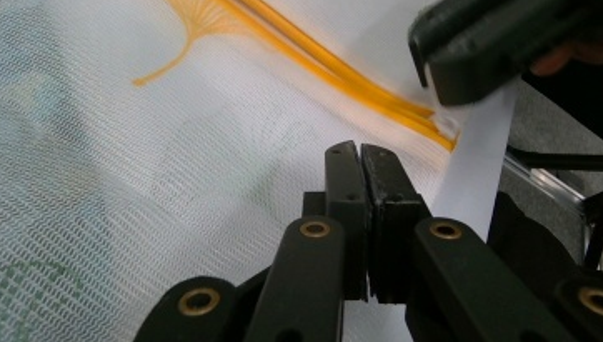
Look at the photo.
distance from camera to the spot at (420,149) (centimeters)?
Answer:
Estimated at 12.9 cm.
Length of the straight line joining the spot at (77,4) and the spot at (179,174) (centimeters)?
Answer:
Straight line: 6.3 cm.
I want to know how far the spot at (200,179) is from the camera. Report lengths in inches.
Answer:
Roughly 4.0 in from the viewpoint.
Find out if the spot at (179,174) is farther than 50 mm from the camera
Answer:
yes
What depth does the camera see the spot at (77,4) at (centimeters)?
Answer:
Close to 11.2 cm.
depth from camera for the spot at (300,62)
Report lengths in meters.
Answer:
I'd estimate 0.131 m.
